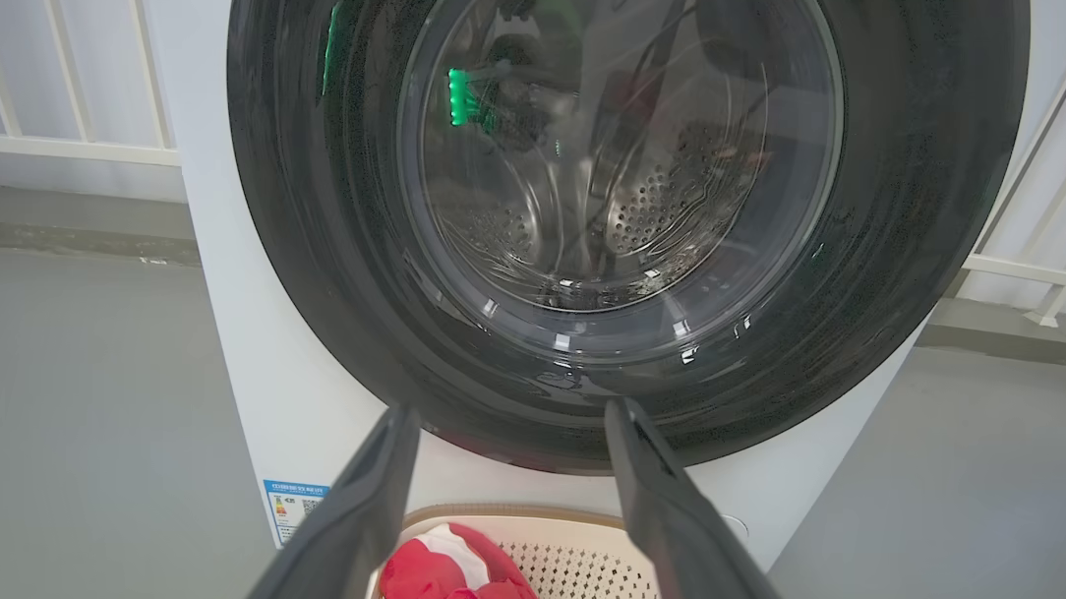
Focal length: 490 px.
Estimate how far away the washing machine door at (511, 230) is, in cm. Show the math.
Actual size ≈ 44.5 cm
Opposite edges: (256, 230), (980, 230)
Apparent size = 980 - 256 = 724 px
Distance = focal length · actual size / apparent size = 490 · 44.5 / 724 = 30.1 cm
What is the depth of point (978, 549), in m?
0.644
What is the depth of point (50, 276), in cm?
96.1
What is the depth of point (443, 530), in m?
0.439
